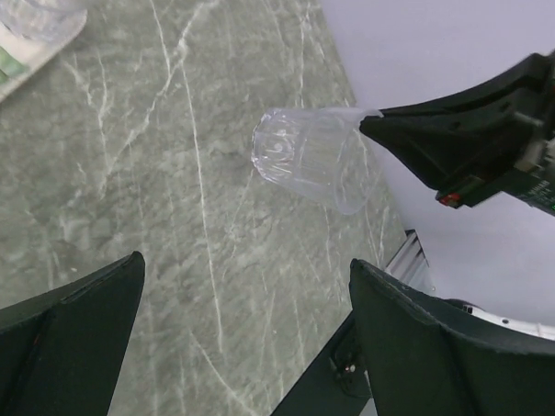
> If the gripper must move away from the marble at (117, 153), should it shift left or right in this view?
Right.
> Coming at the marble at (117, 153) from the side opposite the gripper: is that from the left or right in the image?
Left.
